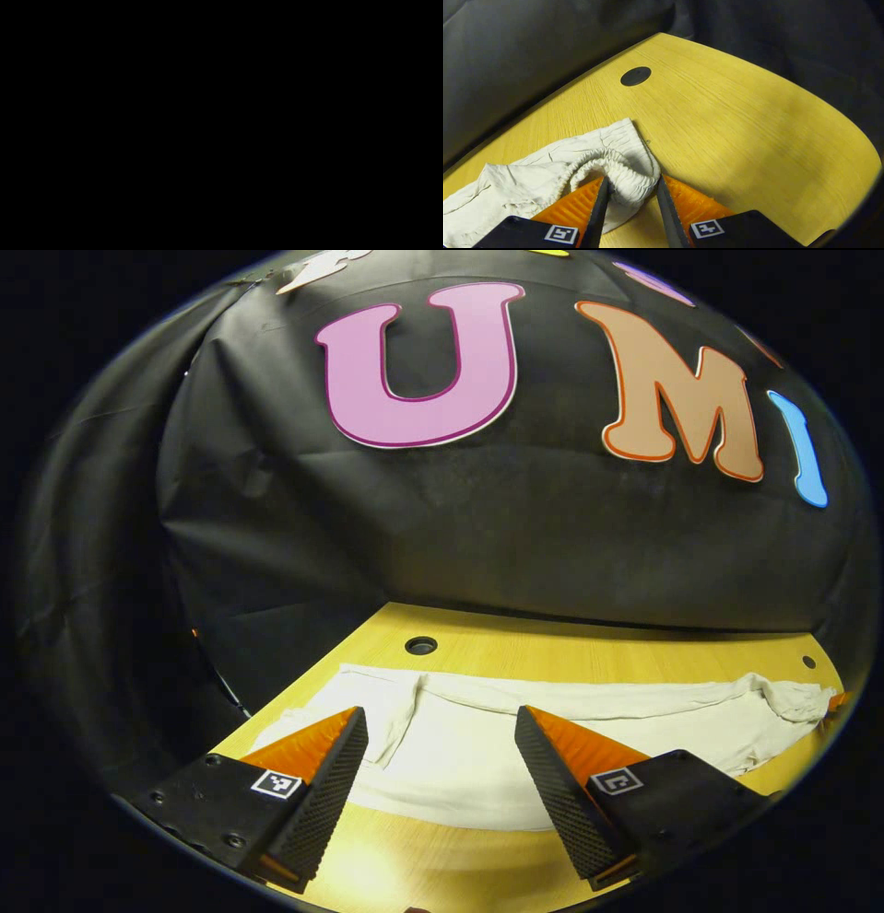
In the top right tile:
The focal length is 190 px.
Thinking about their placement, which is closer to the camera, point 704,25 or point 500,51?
point 500,51

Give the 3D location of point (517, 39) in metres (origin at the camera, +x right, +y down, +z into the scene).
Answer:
(-0.256, -0.168, 0.209)

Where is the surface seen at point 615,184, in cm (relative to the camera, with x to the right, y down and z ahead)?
(-3.9, 6.0, 14.3)

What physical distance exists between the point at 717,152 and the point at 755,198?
7.2cm

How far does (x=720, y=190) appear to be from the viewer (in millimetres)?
159

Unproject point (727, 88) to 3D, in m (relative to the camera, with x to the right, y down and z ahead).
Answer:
(0.096, -0.055, 0.251)

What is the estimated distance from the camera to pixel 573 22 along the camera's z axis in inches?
10.25

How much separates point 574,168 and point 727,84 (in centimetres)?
23.7

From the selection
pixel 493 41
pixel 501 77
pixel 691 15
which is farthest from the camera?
pixel 691 15

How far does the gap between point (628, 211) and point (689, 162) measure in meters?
0.082

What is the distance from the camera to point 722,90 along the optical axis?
9.91 inches

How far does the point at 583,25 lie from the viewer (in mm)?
279

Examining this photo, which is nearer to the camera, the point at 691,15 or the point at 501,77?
the point at 501,77

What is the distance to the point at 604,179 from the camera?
0.461ft

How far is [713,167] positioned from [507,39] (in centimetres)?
39.1

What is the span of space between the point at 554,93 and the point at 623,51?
0.202 m

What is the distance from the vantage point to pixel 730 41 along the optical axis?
18.25 inches

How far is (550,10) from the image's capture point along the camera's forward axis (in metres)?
0.215

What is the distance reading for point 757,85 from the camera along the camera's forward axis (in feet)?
0.788

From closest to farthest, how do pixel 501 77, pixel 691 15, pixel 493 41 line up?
pixel 493 41
pixel 501 77
pixel 691 15

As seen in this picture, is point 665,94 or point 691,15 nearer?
point 665,94

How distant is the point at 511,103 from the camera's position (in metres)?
0.279

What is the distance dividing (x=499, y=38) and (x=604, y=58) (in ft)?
0.801
